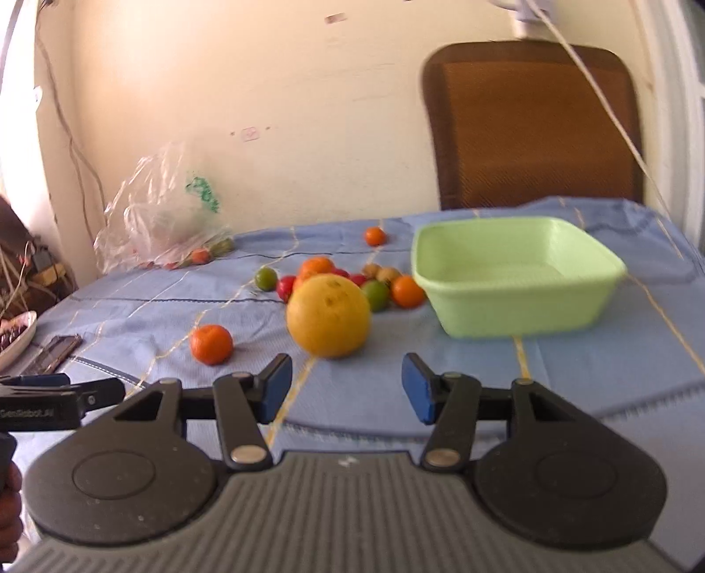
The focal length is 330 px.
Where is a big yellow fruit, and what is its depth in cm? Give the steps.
Position in the image: (326, 311)
Edge pixels: (286, 315), (370, 315)
Size in the image = 370 − 286 = 84 px
Actual size ≈ 6.3 cm
Depth = focal length × actual size / size in the image = 330 × 6.3 / 84 = 24.8 cm
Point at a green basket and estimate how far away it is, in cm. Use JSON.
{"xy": [507, 291], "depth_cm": 19.7}
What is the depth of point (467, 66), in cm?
38.2
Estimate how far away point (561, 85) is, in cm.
35.1
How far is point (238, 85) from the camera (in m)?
0.51
